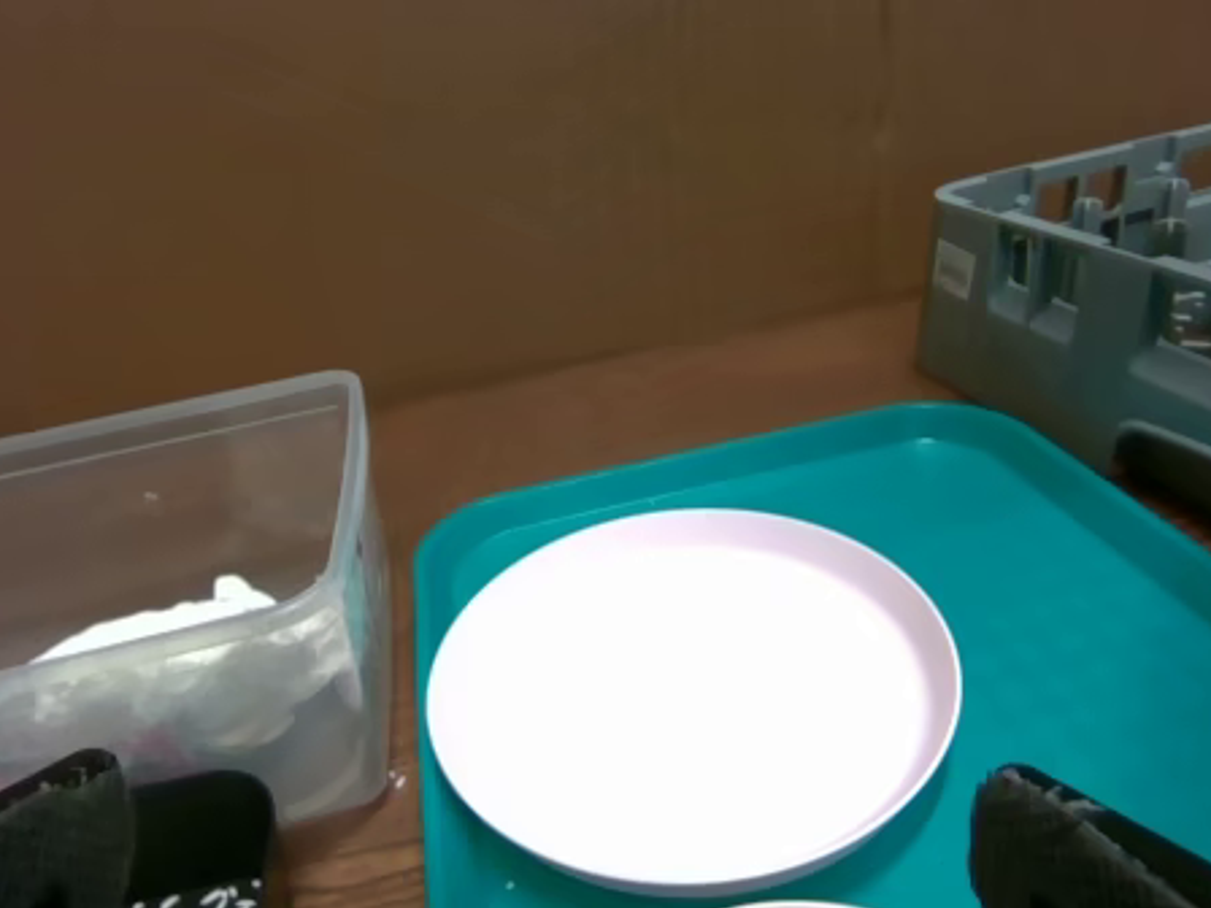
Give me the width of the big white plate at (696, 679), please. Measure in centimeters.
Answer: approx. 18.0 cm
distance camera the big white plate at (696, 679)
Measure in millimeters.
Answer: approx. 331 mm
